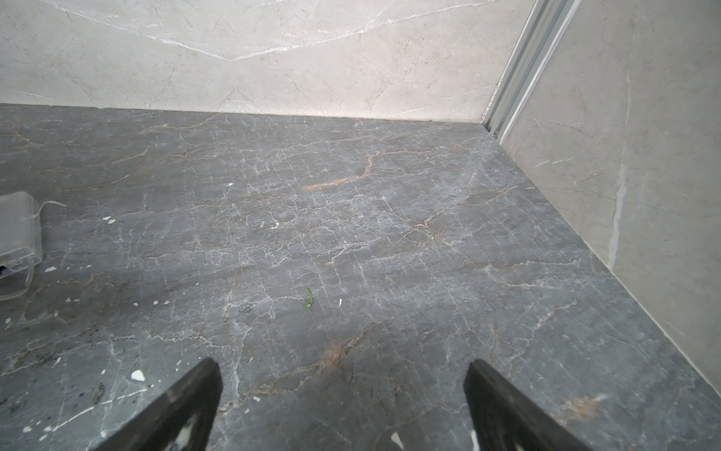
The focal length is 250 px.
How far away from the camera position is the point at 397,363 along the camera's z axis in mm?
172

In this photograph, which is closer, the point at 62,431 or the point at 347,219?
the point at 62,431

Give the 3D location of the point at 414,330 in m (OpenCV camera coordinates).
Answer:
(0.050, 0.073, 0.187)

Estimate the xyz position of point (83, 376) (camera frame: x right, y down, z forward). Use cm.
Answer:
(-16.0, 8.5, 15.3)

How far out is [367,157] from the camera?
0.330 metres

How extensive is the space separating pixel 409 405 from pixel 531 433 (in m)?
0.109

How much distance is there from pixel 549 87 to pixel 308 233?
41.1 cm

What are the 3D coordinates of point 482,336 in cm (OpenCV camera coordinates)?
(10.1, 7.7, 18.9)

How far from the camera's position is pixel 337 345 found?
0.177 meters

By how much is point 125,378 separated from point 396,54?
1.443 ft

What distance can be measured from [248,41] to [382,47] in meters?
0.188

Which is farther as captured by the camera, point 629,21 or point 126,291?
point 629,21

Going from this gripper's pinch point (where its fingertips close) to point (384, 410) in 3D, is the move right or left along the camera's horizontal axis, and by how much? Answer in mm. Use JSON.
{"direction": "right", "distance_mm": 22}

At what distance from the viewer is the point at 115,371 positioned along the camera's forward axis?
156 millimetres

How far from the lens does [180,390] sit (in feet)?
0.249

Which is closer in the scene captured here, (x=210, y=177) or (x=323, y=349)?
(x=323, y=349)

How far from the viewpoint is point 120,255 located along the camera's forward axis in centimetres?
20.8

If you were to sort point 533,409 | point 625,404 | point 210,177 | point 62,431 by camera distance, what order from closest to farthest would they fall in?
point 533,409 < point 62,431 < point 625,404 < point 210,177

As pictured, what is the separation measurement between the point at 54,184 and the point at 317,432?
0.335 meters

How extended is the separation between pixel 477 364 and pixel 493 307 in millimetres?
140

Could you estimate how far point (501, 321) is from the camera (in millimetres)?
198

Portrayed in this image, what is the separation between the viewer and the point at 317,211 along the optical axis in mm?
260

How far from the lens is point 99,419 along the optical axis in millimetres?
140

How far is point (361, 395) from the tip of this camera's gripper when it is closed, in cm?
8.0

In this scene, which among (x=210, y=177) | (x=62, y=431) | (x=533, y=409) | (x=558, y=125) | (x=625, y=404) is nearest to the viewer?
(x=533, y=409)

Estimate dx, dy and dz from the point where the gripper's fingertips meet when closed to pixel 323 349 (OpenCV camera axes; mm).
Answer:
(-17, 29, 79)

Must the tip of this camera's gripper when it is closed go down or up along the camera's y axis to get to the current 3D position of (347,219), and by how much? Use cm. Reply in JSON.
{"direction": "up", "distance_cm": 5.6}
